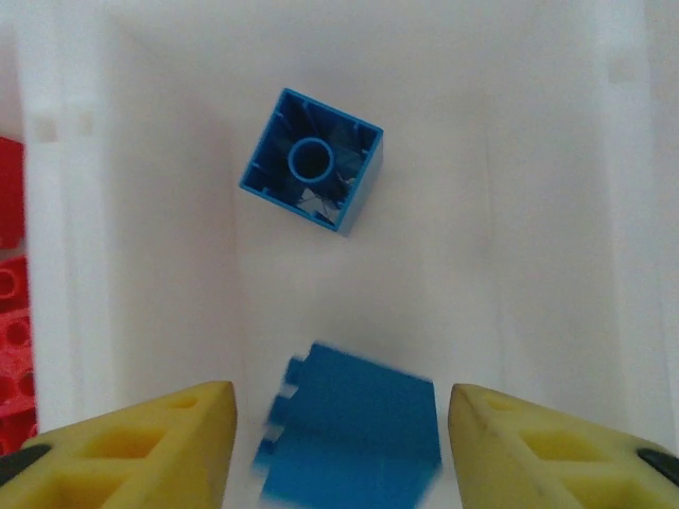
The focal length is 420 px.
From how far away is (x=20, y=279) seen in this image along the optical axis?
5.03 inches

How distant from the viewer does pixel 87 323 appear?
0.089 metres

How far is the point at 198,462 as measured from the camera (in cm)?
7.3

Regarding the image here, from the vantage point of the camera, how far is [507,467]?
64mm

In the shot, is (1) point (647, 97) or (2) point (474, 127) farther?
(2) point (474, 127)

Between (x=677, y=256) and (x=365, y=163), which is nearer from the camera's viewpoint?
(x=365, y=163)

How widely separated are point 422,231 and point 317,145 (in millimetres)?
54

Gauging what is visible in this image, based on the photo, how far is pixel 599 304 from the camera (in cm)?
8.5

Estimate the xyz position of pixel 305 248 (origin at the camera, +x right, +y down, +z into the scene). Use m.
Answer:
(-0.012, -0.002, 0.160)

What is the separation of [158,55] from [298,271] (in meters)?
0.085

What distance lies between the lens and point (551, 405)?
11.2cm

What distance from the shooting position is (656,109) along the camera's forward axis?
79 millimetres

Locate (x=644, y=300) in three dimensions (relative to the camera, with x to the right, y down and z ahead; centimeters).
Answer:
(5.8, 0.9, 7.8)

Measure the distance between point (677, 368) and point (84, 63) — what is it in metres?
0.136

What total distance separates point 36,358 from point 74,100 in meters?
0.058

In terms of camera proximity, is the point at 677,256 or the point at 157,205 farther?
the point at 677,256

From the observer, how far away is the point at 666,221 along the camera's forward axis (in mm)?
149
